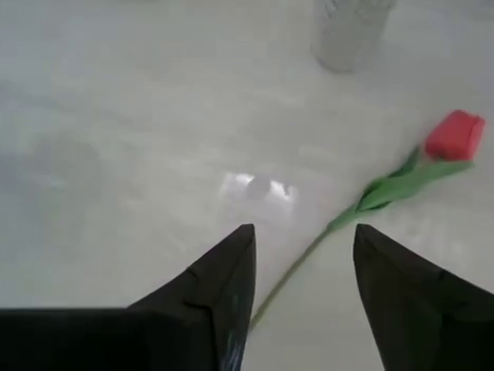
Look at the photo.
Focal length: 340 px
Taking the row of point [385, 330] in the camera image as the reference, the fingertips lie above it.
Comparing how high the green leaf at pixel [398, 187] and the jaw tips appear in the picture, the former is higher.
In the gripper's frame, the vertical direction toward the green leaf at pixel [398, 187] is down.
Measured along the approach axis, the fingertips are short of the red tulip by 14.3 cm.
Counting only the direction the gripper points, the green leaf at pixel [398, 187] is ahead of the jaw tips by 13.6 cm.
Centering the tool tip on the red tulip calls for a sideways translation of 11.7 cm right.
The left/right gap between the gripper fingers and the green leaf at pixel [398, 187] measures 7.9 cm right.
